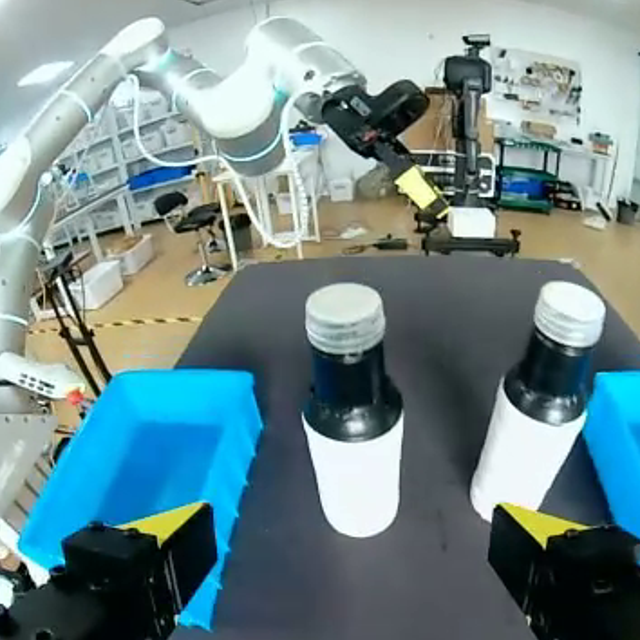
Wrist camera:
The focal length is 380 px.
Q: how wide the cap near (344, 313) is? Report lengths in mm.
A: Around 38 mm, I'd say.
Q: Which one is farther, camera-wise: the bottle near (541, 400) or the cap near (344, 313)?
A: The bottle, I'd say.
